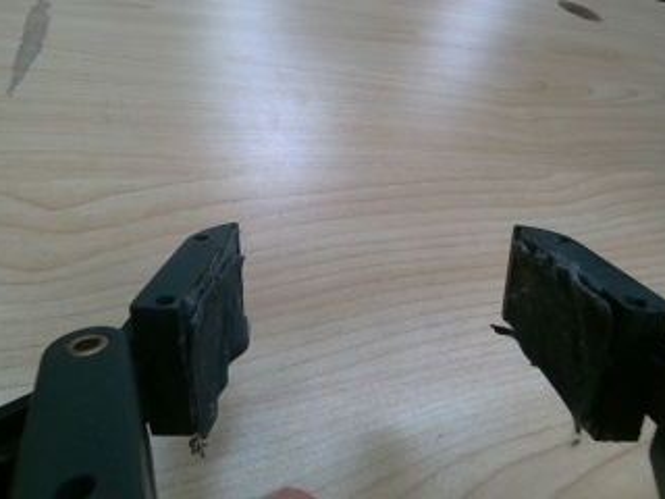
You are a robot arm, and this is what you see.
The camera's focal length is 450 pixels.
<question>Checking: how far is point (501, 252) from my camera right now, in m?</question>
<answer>Roughly 0.181 meters.</answer>
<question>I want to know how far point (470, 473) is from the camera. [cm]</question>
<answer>Roughly 11.8 centimeters.</answer>
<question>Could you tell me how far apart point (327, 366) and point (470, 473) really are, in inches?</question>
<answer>Roughly 1.8 inches.</answer>
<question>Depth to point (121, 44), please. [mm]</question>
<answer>Roughly 215 millimeters.</answer>
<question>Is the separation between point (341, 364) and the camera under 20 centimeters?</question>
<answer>Yes.</answer>
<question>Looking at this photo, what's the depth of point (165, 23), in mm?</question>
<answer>Roughly 239 millimeters.</answer>
